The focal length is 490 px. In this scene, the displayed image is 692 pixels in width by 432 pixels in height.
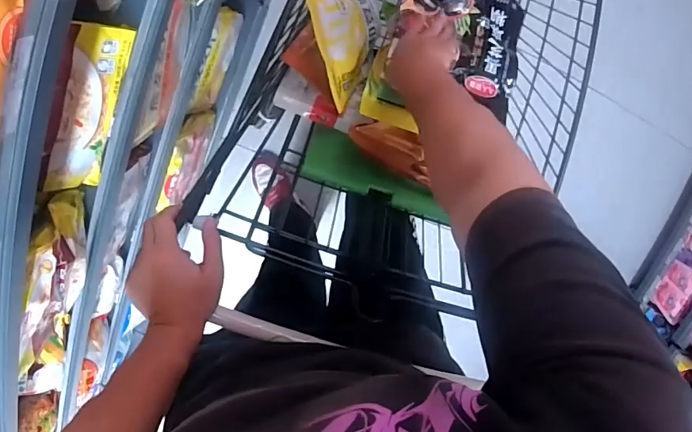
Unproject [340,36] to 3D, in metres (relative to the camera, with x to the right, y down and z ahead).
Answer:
(-0.005, -0.296, 0.778)

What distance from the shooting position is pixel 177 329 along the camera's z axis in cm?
53.7

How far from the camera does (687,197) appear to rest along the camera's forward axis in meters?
1.48

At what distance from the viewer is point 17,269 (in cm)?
49.2

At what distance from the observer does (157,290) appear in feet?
1.76

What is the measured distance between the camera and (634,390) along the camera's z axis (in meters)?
0.21

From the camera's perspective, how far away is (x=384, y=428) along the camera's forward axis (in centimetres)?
31.1

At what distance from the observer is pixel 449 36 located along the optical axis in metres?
0.78

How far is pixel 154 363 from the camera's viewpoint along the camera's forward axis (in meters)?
0.51

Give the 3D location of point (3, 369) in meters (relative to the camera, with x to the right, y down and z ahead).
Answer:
(-0.468, 0.248, 0.554)

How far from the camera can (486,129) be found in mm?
460
